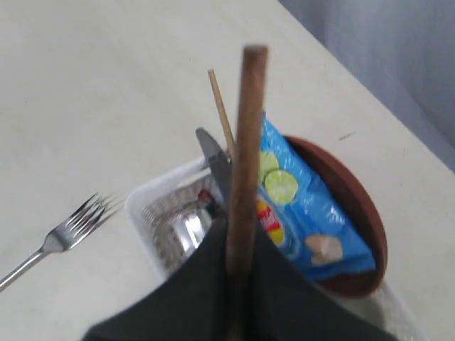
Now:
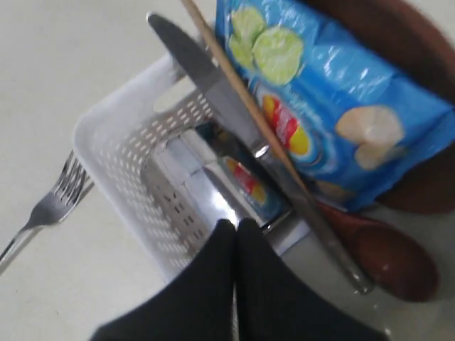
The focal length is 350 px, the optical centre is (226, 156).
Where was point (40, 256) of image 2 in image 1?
[46, 275]
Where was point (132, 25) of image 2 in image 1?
[155, 94]
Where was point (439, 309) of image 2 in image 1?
out of view
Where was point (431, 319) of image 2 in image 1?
out of view
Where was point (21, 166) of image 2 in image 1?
[40, 193]
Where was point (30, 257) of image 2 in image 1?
[37, 274]
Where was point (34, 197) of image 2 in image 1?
[48, 222]
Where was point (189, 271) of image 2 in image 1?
on the gripper
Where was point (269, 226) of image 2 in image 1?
hidden
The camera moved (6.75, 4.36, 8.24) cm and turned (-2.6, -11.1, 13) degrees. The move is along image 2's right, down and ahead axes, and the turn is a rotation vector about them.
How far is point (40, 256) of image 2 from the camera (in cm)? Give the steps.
In image 1: (46, 275)
Lens distortion: small
Without the rotation = (46, 275) rotated by (2.6, 11.1, -13) degrees = (153, 277)
Disparity in x = 153 - 40 = 113 px
Pixels from centre = 153 - 226 = -73 px
Depth = (focal length * move right - pixels from centre * move ahead) / disparity = (350 * 6.75 - (-73) * 8.24) / 113 = (2362.5 - (-601.52)) / 113 = 2964.02 / 113 = 26.2 cm
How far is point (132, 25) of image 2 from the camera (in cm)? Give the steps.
In image 1: (155, 94)
Lens distortion: small
Without the rotation = (155, 94) rotated by (2.6, 11.1, -13) degrees = (209, 89)
Disparity in x = 209 - 132 = 77 px
Pixels from centre = 209 - 226 = -17 px
Depth = (focal length * move right - pixels from centre * move ahead) / disparity = (350 * 6.75 - (-17) * 8.24) / 77 = (2362.5 - (-140.08)) / 77 = 2502.58 / 77 = 32.5 cm
